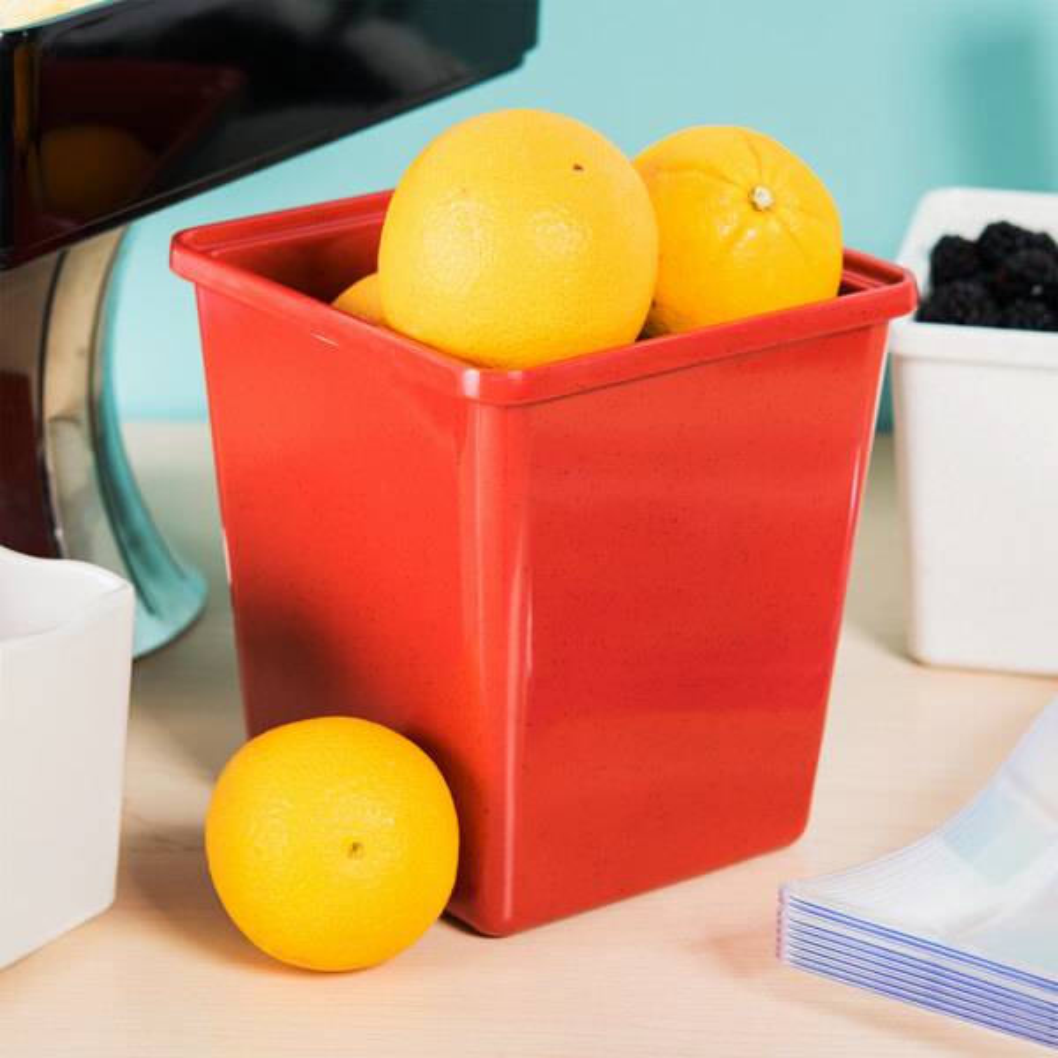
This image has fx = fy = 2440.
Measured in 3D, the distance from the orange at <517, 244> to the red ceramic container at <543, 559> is 4 inches.
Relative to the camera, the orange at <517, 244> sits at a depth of 28 inches.
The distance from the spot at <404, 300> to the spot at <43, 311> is 8 inches.
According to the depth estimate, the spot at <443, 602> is 29 inches from the camera.
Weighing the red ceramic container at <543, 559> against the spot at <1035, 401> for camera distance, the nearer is the red ceramic container at <543, 559>.
